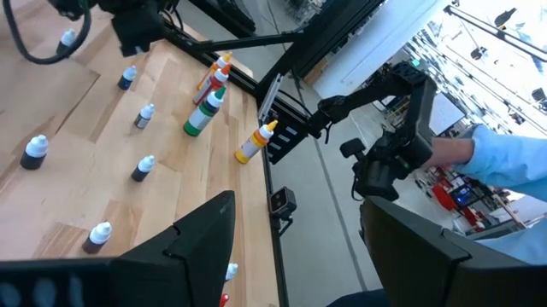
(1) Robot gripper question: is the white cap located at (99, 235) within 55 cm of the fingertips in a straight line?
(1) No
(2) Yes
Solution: (2) Yes
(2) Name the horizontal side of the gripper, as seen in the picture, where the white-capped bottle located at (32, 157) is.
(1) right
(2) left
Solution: (2) left
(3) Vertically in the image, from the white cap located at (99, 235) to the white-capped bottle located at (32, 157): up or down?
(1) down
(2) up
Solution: (2) up
